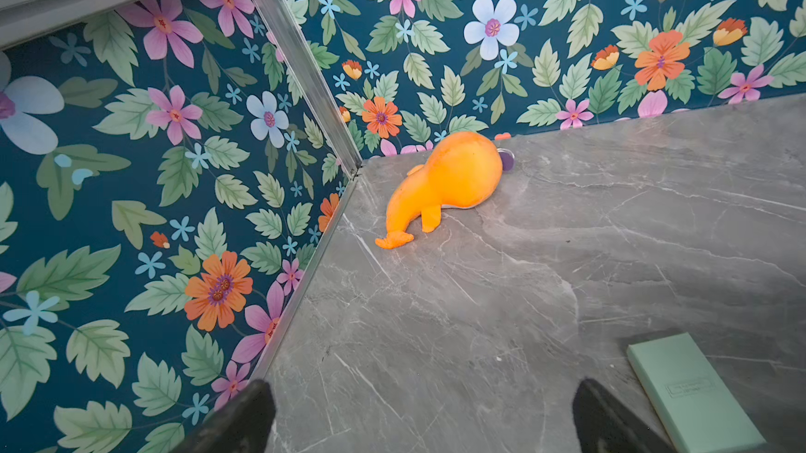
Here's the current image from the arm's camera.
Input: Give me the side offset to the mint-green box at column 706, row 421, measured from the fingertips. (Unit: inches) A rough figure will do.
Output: Maybe 8 inches right.
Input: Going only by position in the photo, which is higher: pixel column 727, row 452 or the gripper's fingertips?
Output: The gripper's fingertips are higher in the photo.
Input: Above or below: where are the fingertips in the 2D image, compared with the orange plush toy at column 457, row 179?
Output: The fingertips appear below the orange plush toy at column 457, row 179 in the 2D image.
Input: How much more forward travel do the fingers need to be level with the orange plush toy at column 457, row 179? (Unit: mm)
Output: Close to 368 millimeters.
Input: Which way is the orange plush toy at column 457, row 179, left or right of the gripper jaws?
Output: Hmm, right.
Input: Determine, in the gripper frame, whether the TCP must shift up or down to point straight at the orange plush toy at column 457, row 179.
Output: The gripper should go down.
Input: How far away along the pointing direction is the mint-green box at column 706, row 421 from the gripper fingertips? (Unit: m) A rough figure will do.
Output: That'd be 0.08 meters.
